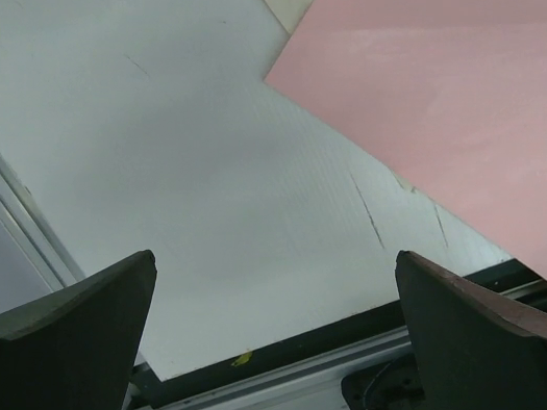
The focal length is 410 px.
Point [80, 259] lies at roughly 29.4 cm from the camera.
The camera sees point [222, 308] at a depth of 30.0 cm.
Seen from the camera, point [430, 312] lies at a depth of 11.3 cm.
